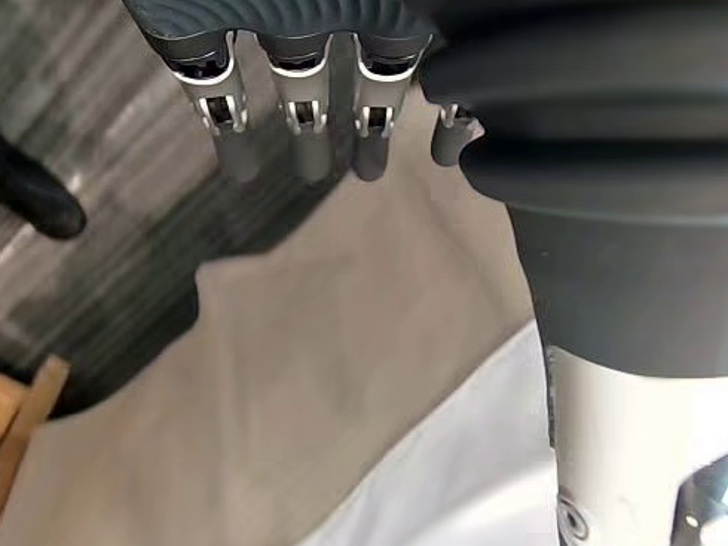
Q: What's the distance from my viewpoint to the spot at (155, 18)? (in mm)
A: approximately 88 millimeters
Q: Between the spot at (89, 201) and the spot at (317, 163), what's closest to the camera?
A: the spot at (317, 163)
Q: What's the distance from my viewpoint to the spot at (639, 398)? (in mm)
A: approximately 65 millimeters
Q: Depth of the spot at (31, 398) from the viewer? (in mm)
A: approximately 717 millimeters
